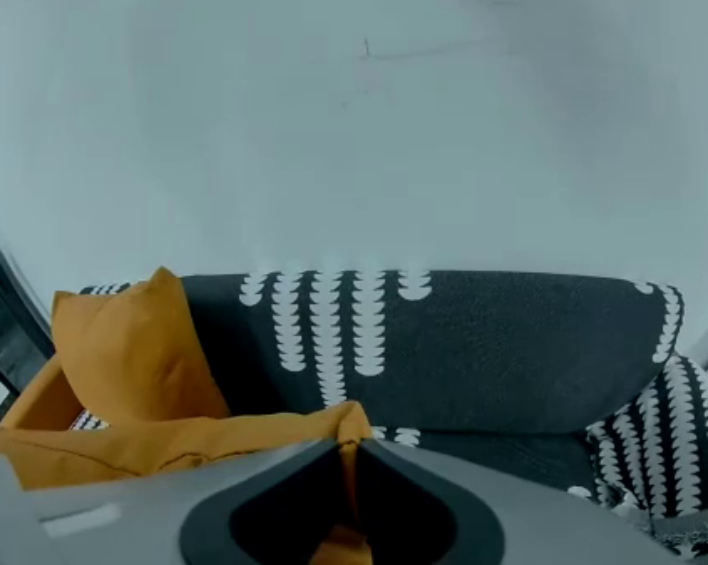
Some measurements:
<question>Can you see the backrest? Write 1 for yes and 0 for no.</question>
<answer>1</answer>
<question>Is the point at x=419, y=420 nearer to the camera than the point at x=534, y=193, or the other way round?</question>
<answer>the point at x=534, y=193</answer>
